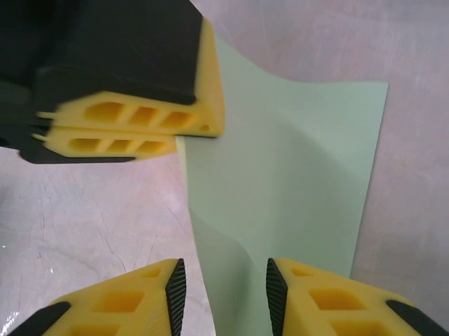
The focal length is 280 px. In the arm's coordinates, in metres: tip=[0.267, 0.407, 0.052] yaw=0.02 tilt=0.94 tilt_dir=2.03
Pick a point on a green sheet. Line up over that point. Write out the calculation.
Green sheet: at (278, 187)
Spot straight below the gripper: (265, 272)
Error right in the picture ≈ 0.007 m
Error up in the picture ≈ 0.039 m
Picture right, in the arm's axes = (cos(yaw), sin(yaw)) = (cos(0.02), sin(0.02)) = (1.000, 0.020)
Picture up, in the arm's axes = (-sin(yaw), cos(yaw)) = (-0.020, 1.000)
Move = error right × picture right + error up × picture up = 0.007 × (1.000, 0.020) + 0.039 × (-0.020, 1.000) = (0.006, 0.039) m
Goal = tip + move = (0.267, 0.407) + (0.006, 0.039) = (0.273, 0.446) m
Distance to move = √(0.006² + 0.039²) = 0.039 m
Already lined up (within 0.02 m)? 0.039 ≥ 0.02, so no
